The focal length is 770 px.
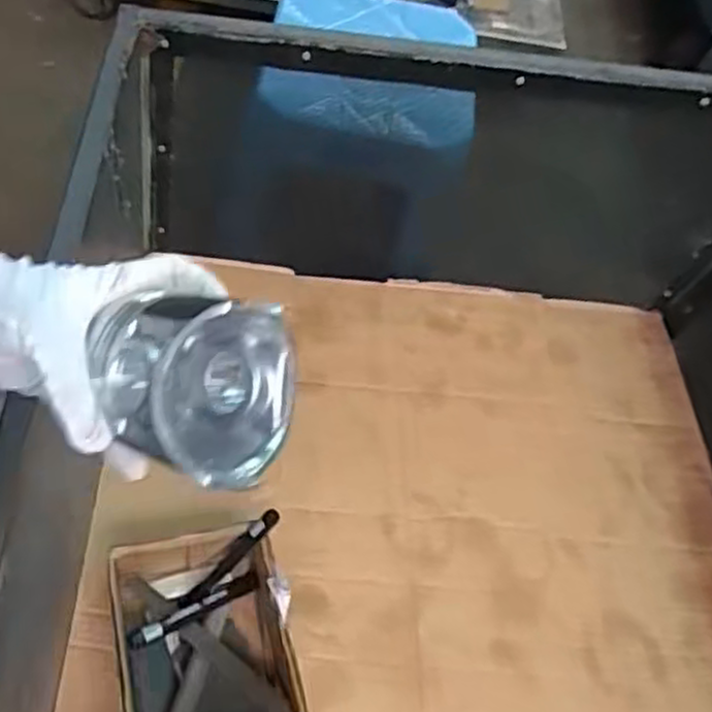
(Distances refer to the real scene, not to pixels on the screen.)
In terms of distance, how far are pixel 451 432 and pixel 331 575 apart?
0.23 m

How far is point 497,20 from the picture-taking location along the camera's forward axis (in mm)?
1524

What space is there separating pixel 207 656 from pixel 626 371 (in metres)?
0.61

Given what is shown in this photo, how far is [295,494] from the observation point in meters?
0.86

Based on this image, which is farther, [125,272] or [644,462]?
[644,462]

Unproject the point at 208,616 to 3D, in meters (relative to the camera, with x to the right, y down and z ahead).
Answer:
(-0.143, 0.239, 0.742)

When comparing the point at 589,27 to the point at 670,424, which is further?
the point at 589,27

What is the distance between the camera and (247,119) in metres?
0.95

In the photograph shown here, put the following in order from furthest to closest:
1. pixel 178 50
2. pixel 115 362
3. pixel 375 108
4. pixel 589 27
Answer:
pixel 589 27, pixel 375 108, pixel 178 50, pixel 115 362

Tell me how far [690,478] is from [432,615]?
355 mm

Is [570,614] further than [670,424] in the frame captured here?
No

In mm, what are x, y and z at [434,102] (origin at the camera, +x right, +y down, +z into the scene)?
(96, -325, 975)

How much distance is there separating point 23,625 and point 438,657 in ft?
1.45

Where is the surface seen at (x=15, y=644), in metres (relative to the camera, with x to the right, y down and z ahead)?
(-0.225, 0.187, 0.500)

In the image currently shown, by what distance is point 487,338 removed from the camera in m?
1.02

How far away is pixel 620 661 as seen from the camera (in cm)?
86.6

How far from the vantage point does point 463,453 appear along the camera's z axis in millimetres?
939

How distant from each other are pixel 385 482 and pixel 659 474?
31.8cm

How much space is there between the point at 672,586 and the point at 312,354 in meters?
0.44

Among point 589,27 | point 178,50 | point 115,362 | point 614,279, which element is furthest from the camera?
point 589,27

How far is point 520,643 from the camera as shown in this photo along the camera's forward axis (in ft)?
2.80

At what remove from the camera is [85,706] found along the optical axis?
722mm

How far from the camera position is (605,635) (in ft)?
2.87
